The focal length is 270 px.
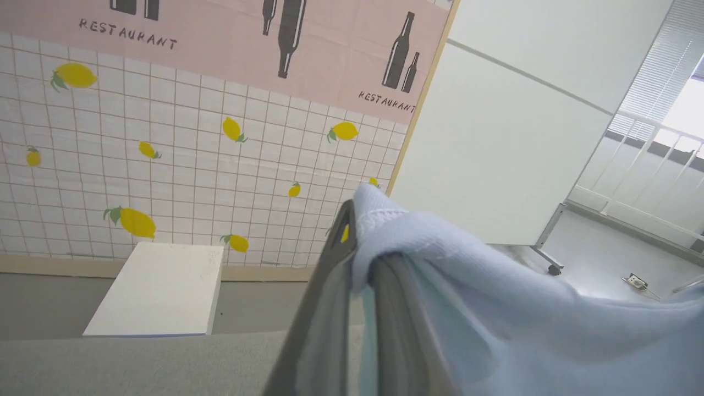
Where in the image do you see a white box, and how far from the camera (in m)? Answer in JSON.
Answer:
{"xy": [160, 291], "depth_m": 0.618}

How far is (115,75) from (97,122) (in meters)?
0.117

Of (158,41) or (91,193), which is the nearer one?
(158,41)

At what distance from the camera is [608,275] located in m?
1.672

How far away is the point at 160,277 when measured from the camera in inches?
25.63

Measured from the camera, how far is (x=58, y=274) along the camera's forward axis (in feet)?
2.313

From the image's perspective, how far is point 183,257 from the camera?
0.731 meters

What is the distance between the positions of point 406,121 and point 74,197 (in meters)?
0.882

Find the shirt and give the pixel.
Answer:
(495,329)

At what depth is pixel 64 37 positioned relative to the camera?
19.24 inches

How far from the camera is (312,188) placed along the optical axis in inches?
31.47

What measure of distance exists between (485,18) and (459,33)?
0.112 m

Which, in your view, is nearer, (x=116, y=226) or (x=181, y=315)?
(x=181, y=315)

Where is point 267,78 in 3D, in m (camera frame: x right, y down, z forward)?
(-0.198, -0.260, 0.632)

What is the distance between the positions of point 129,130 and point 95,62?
147mm

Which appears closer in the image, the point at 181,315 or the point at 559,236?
the point at 181,315

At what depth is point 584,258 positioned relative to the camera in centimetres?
181.4

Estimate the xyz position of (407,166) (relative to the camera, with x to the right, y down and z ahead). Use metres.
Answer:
(0.229, -0.089, 1.087)

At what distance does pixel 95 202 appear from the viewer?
648 millimetres
